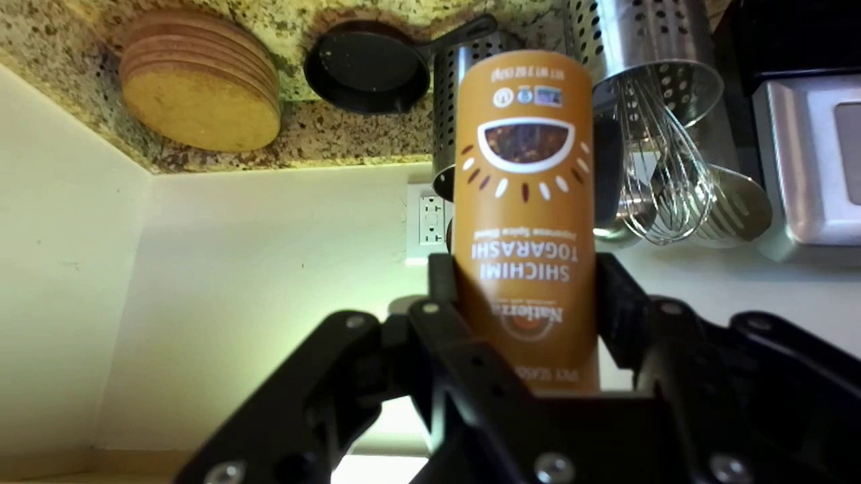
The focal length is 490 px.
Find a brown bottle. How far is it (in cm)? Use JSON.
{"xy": [525, 244], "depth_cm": 14.7}
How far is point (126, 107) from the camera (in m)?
0.655
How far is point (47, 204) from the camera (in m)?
0.559
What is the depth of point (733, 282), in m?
0.581
